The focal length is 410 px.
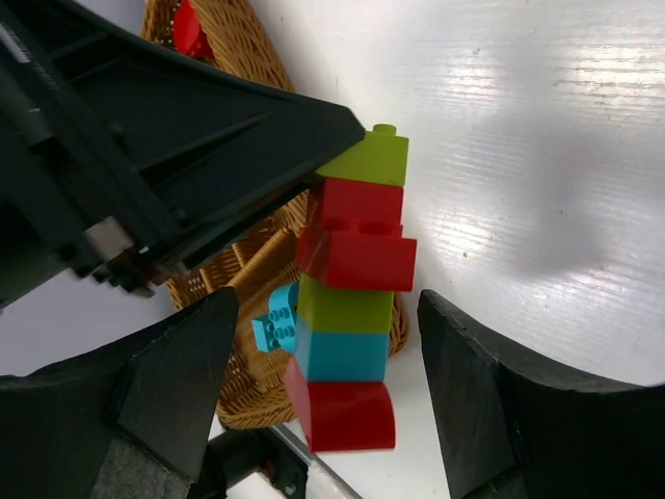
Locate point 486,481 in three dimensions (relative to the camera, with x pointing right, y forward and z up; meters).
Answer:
(0.028, 0.078, -0.045)

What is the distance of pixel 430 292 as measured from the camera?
0.138 meters

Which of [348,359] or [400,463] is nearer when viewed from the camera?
[348,359]

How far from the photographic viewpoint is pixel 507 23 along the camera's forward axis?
21.5 centimetres

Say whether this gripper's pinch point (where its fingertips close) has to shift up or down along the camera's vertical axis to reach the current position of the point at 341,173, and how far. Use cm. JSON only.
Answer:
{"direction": "up", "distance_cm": 4.5}

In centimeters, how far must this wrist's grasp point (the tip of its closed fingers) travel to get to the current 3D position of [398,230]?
3.6

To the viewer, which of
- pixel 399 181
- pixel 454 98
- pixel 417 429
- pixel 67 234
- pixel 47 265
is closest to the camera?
pixel 67 234

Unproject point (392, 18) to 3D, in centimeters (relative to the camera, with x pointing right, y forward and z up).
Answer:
(3.4, 26.5, 15.0)

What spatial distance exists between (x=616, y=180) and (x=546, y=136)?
0.133ft

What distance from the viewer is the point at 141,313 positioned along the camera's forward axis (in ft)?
2.269

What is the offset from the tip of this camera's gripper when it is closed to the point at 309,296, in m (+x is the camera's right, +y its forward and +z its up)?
(-0.007, 0.008, -0.001)

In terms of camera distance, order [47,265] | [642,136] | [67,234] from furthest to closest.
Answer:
[642,136] > [47,265] > [67,234]

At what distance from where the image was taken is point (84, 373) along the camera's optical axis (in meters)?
0.072

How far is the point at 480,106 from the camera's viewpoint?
23.5cm

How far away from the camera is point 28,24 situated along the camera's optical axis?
11.0 cm

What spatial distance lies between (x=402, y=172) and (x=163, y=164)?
8.2 centimetres

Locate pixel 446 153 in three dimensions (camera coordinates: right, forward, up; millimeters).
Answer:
(67, 257, 59)

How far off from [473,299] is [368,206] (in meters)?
0.147

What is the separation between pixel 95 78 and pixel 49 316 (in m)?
0.617

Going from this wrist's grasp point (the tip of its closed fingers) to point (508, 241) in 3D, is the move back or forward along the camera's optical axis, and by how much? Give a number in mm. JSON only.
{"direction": "forward", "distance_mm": 90}

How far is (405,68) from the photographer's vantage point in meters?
0.265

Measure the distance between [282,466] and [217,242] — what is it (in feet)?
1.411

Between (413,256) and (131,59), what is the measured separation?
0.108 metres

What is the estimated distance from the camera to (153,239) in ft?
0.338

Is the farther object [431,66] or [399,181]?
[431,66]

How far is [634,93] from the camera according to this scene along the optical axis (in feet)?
0.597
